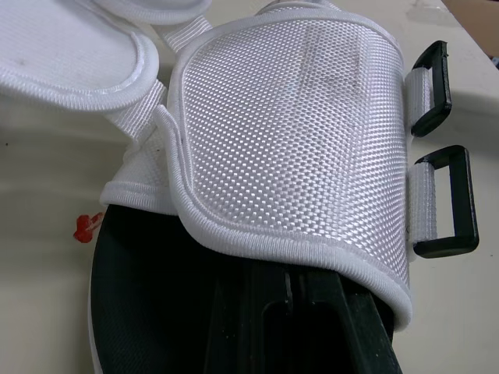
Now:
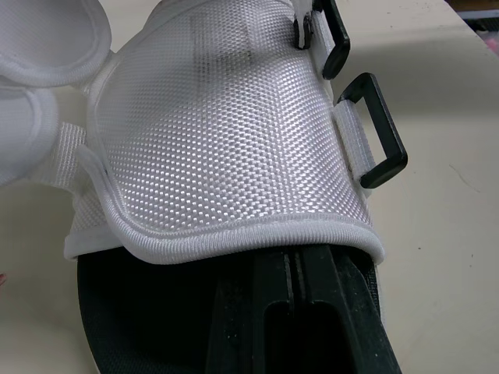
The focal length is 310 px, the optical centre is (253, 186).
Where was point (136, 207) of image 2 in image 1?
moved
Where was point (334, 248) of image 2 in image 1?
on the gripper
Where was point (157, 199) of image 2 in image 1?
moved
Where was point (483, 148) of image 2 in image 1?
out of view
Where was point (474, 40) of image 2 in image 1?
out of view
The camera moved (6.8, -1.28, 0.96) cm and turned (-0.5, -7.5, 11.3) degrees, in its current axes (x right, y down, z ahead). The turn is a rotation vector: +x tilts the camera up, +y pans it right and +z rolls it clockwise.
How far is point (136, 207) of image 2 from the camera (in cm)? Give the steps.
Same point in image 1: it moved, so can't triangulate
Estimated depth ≈ 8.3 cm
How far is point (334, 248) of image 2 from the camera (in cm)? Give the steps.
Same point in image 1: it moves with the camera, so can't triangulate
Estimated depth ≈ 7.0 cm
